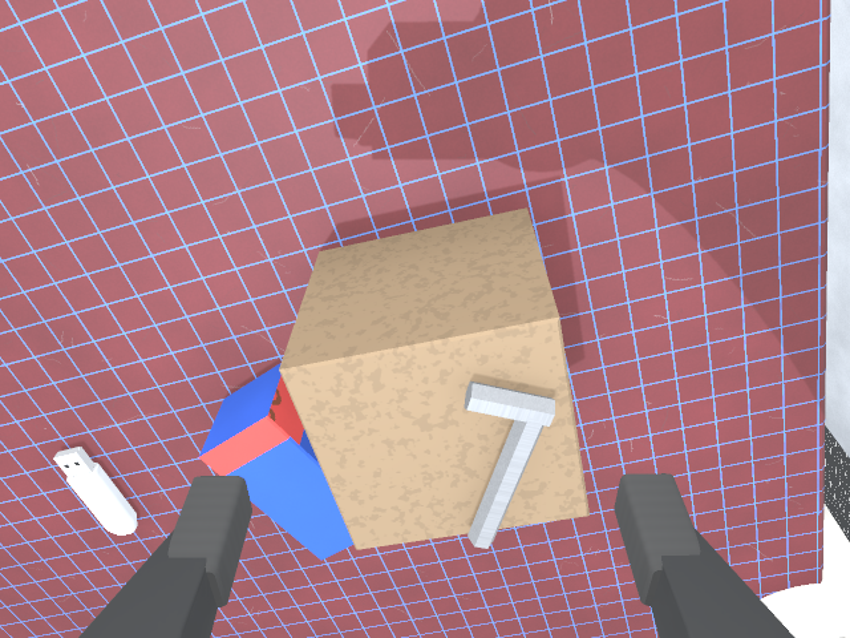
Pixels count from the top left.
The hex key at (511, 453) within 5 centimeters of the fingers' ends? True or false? False.
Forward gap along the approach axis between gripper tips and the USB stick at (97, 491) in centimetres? About 12.6 centimeters.
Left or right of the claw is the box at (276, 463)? Left.
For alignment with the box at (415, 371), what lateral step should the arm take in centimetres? 0.4 centimeters left.
